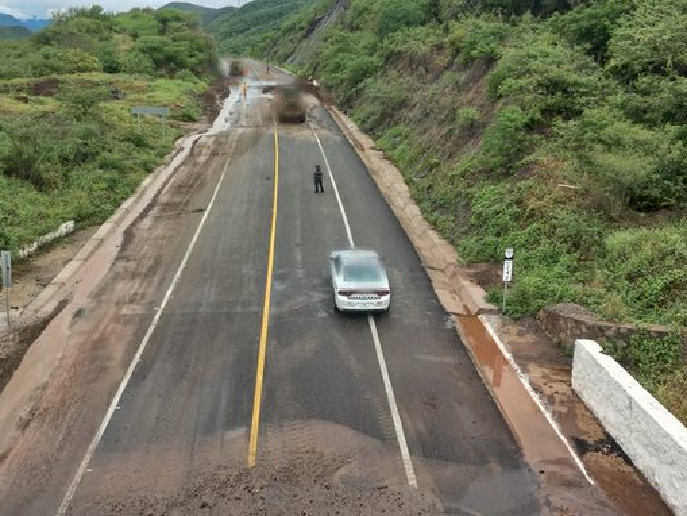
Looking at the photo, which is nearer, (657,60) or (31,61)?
(657,60)

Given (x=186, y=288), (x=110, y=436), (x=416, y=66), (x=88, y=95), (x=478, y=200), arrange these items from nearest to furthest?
(x=110, y=436) < (x=186, y=288) < (x=478, y=200) < (x=88, y=95) < (x=416, y=66)

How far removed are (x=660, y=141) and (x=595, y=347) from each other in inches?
316

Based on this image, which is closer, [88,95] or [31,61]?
[88,95]

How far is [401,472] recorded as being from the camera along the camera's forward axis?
10.2 meters

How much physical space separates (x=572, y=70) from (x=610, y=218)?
29.7 ft

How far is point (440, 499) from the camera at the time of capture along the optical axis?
31.4 feet

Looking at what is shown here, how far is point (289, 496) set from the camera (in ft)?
31.0

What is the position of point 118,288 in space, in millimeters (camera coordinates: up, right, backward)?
(-837, -6210, -17738)

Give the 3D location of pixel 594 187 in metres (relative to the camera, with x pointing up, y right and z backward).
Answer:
(1.90, 6.73, -17.63)

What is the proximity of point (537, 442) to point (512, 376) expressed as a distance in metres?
2.41

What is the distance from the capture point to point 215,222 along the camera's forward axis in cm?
2380

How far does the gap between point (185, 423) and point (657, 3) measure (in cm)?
2322

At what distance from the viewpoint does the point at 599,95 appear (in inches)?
863

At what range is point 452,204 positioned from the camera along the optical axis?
23.9m

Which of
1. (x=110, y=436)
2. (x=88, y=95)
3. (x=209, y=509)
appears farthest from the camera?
(x=88, y=95)

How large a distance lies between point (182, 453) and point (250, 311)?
19.5ft

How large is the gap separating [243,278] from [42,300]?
5339 millimetres

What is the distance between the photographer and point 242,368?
13.3 meters

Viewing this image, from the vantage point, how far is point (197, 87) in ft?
202

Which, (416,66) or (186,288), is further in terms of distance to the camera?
(416,66)

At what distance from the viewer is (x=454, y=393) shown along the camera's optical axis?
499 inches

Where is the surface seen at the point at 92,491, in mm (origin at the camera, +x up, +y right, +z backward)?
(-3464, -3736, -9570)
